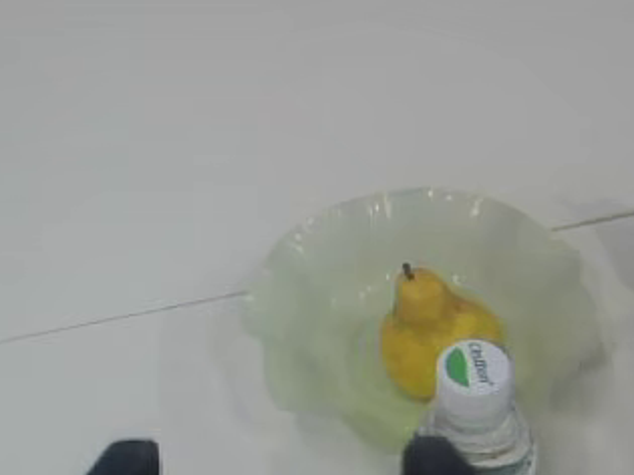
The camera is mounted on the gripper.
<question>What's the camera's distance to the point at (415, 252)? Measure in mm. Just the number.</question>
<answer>699</answer>
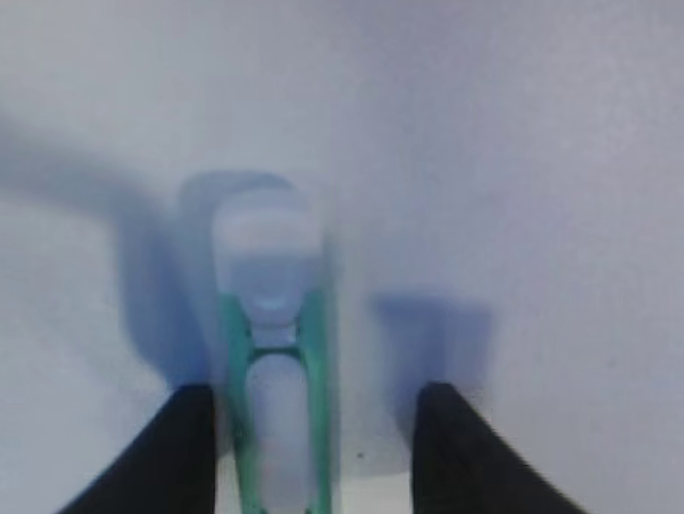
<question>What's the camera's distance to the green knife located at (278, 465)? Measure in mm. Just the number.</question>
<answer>113</answer>
